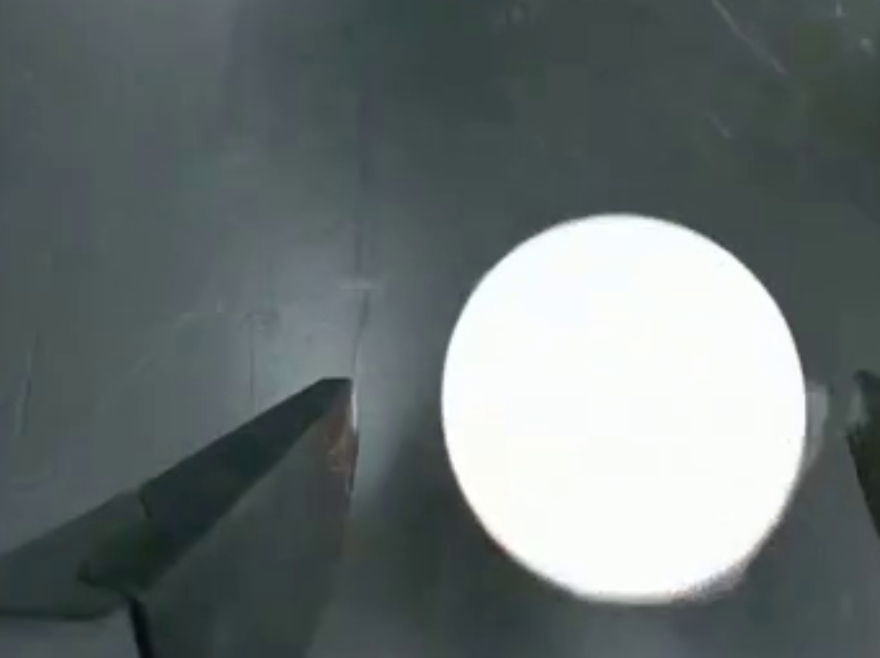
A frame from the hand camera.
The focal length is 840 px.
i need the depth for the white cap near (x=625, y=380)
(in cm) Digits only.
10.1

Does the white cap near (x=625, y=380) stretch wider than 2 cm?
Yes

